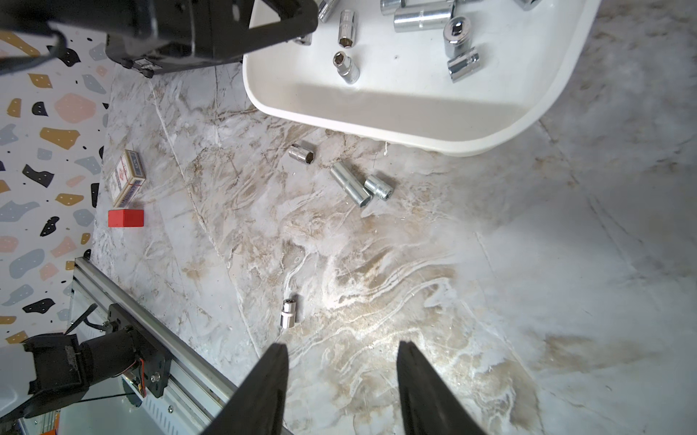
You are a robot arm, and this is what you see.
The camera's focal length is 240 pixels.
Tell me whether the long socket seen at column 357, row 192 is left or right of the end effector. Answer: Right.
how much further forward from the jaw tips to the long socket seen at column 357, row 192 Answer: 6.0 inches.
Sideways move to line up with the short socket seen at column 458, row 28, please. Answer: 3.4 inches to the right.
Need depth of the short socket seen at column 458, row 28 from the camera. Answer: 7.3 inches.
